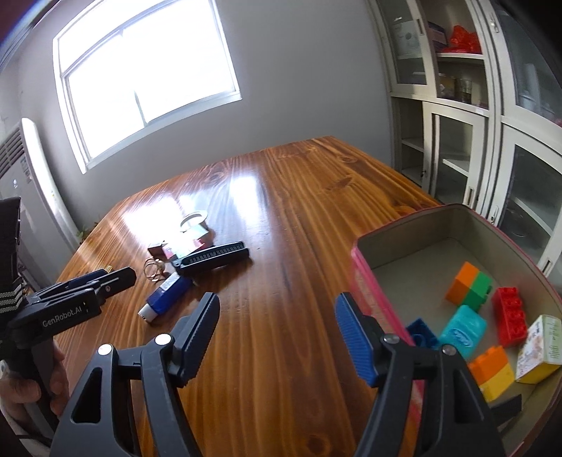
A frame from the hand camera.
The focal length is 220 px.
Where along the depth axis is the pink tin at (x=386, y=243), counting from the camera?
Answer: It's about 20.8 centimeters away.
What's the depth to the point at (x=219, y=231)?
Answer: About 36.8 centimeters.
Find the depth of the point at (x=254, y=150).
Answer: Depth: 127.0 centimeters.
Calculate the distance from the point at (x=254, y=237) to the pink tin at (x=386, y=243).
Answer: Around 19.6 centimeters.
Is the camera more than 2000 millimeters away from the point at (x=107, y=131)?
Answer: Nope
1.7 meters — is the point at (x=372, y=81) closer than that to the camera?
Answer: Yep
